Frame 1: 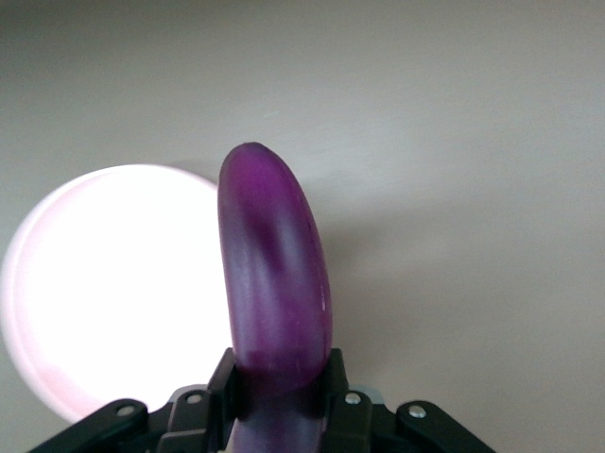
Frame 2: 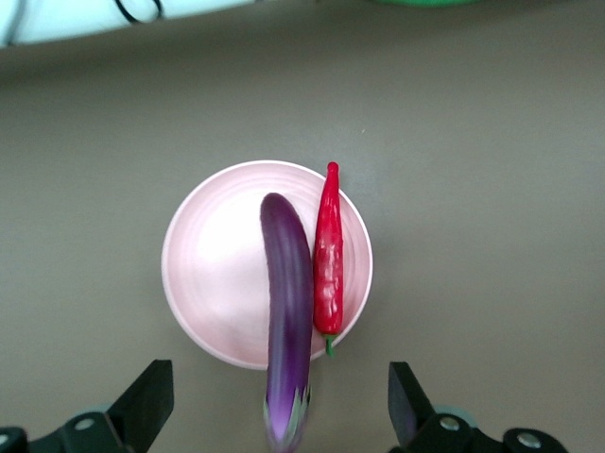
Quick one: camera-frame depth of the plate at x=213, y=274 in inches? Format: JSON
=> {"value_in": 14.4}
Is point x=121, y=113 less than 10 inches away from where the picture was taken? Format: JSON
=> {"value": false}
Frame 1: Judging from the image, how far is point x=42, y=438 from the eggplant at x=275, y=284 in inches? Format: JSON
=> {"value_in": 12.0}
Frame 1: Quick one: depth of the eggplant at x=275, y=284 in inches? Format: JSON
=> {"value_in": 4.7}
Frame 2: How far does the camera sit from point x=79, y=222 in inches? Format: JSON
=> {"value_in": 14.5}
